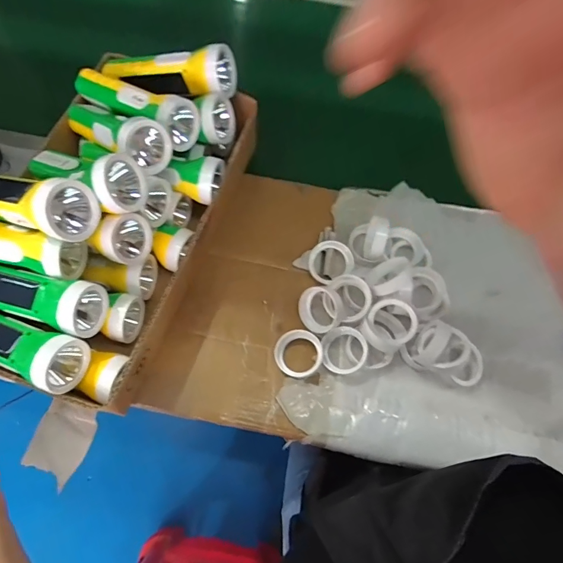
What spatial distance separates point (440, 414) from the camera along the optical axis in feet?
1.373

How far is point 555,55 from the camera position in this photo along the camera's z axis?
0.117m

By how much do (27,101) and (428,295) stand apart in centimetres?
111.3

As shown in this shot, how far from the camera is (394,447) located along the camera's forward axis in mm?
398

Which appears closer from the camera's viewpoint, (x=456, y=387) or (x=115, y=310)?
(x=115, y=310)

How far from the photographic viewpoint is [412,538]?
230 mm

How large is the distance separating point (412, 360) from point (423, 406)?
0.174ft

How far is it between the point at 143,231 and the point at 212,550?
2.602 feet

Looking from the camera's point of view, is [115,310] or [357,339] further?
[357,339]

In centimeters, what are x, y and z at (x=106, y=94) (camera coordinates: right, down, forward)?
(-20.8, -21.6, 45.8)

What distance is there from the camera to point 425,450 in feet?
1.306

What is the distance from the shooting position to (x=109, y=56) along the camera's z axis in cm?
50.6

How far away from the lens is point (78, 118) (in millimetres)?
478

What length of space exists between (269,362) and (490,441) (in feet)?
0.859

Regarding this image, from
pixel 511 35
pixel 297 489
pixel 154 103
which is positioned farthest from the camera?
pixel 297 489

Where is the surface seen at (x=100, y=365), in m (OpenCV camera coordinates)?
(-0.180, 0.086, 0.355)

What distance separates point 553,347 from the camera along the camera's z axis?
17.68 inches

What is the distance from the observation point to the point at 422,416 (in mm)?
416

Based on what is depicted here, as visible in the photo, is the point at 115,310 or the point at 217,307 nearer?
the point at 115,310

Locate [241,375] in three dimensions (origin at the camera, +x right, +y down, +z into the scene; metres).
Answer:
(-0.047, 0.113, 0.425)

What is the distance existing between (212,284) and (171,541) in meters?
0.783

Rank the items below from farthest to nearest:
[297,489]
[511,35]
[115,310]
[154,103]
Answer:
1. [297,489]
2. [154,103]
3. [115,310]
4. [511,35]

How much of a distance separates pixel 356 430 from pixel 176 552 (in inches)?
26.68
